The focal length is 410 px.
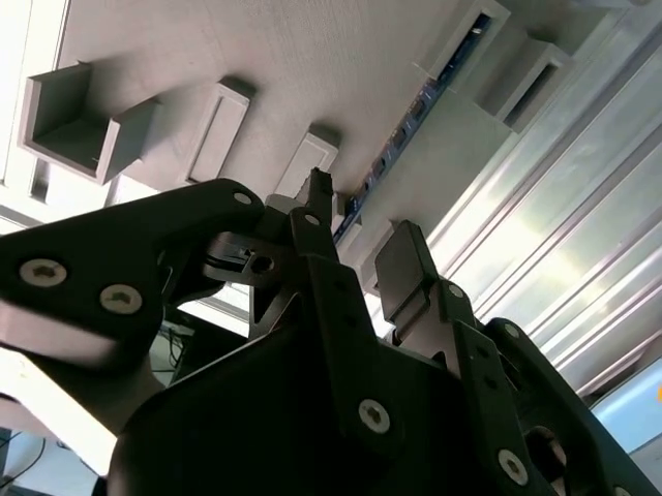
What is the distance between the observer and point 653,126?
0.681 ft

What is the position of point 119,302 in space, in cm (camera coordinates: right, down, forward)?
(-3.5, 1.0, 6.8)

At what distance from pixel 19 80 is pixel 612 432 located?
16.72 inches

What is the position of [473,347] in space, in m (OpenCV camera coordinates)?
(0.034, 0.025, 0.097)

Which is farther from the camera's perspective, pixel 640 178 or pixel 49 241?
pixel 640 178

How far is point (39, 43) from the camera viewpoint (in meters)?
0.194

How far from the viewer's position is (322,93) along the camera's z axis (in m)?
0.196

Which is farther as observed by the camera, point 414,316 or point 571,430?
point 414,316

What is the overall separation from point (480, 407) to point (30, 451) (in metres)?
2.050

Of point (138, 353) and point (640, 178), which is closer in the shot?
point (138, 353)

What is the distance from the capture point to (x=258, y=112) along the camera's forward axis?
0.201m

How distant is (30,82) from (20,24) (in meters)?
0.055

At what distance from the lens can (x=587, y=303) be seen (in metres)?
0.269

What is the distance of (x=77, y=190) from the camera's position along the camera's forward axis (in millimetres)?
236

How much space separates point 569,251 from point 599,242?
0.68 inches

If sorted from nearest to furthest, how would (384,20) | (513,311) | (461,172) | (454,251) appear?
1. (384,20)
2. (461,172)
3. (454,251)
4. (513,311)

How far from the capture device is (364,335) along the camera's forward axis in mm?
81

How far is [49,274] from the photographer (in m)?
0.066

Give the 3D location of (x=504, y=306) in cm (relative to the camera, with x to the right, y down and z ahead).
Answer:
(11.6, 4.1, 27.2)

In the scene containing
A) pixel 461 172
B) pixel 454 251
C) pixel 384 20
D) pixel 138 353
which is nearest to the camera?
pixel 138 353

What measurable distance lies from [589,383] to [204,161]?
1.036 ft

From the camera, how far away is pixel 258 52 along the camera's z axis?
187mm

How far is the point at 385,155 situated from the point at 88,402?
0.566 ft
